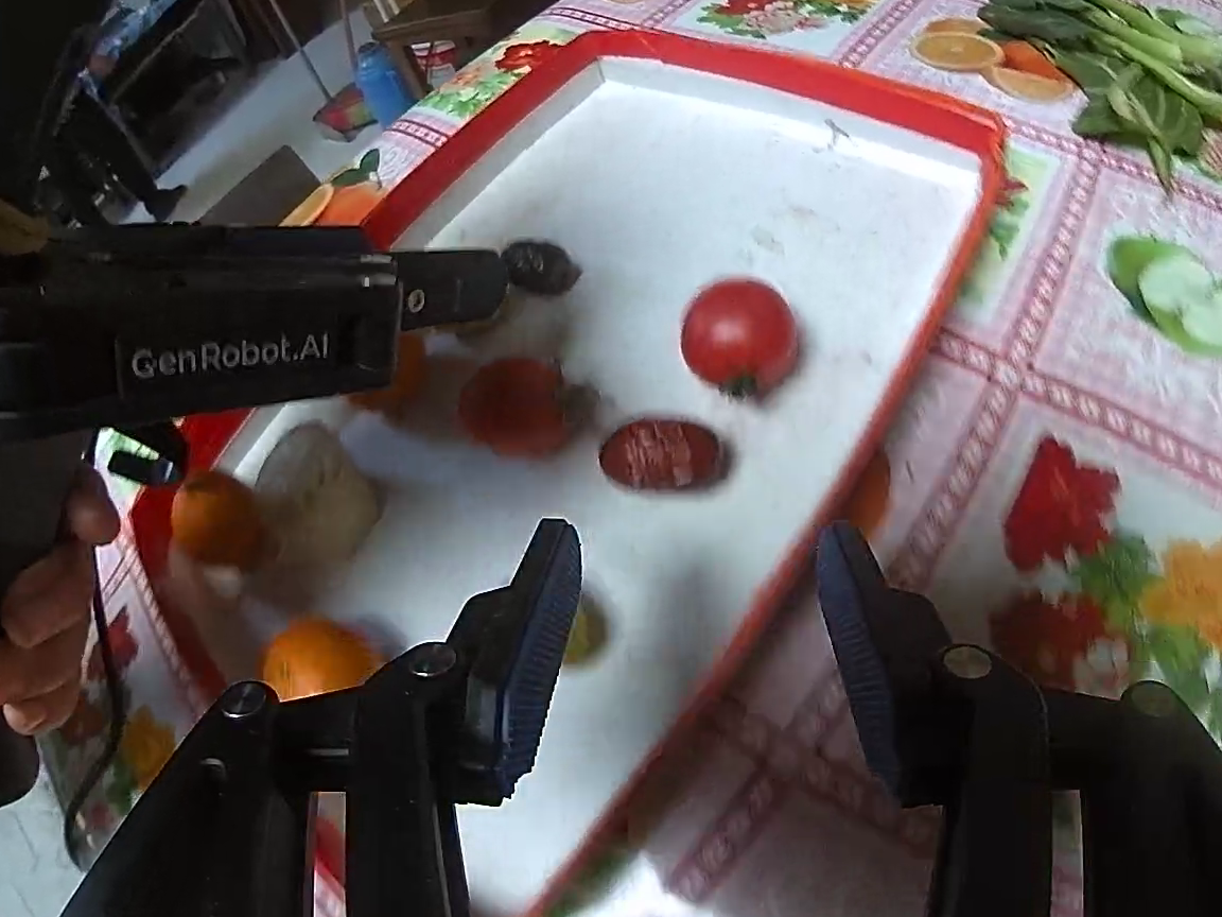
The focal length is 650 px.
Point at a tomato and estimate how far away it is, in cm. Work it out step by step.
Location: (739, 328)
Edge pixels: (739, 278), (739, 397)
Size in the image = 397 - 278 = 119 px
Real size ≈ 3.2 cm
Distance = focal length × real size / size in the image = 650 × 3.2 / 119 = 17.5 cm
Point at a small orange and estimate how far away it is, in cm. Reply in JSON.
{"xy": [215, 515], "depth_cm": 16.8}
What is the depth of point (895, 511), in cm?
16.2
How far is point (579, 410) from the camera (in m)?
0.195
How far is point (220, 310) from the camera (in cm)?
7.7
